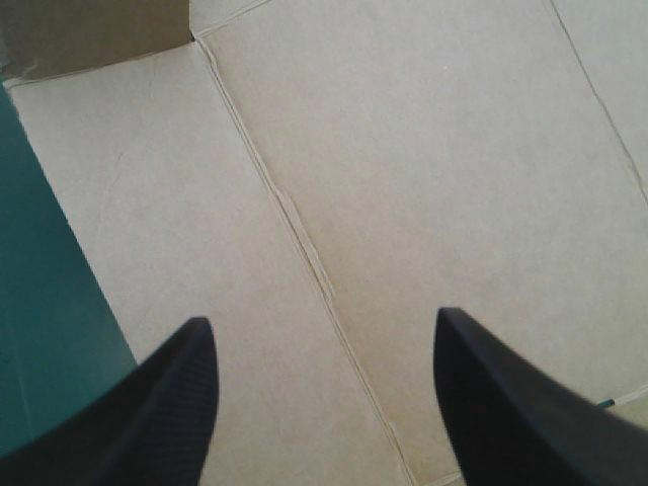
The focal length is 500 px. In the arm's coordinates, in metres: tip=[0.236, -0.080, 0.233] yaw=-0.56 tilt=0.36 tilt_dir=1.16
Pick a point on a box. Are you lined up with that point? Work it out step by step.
Box: at (305, 244)
Spot straight below the gripper: (338, 270)
Gap right in the image ≈ -0.018 m
Gap up in the image ≈ 0.015 m
Image right, in the arm's axes = (cos(yaw), sin(yaw)) = (cos(-0.56), sin(-0.56)) = (0.847, -0.531)
Image up, in the arm's axes = (-sin(yaw), cos(yaw)) = (0.531, 0.847)
Move = gap right × image right + gap up × image up = -0.018 × (0.847, -0.531) + 0.015 × (0.531, 0.847) = (-0.007, 0.022) m
Goal = tip + move = (0.236, -0.080) + (-0.007, 0.022) = (0.229, -0.058) m
Distance to move = √((-0.007)² + 0.022²) = 0.023 m
Lined up (within 0.02 m)? 0.023 ≥ 0.02, so no
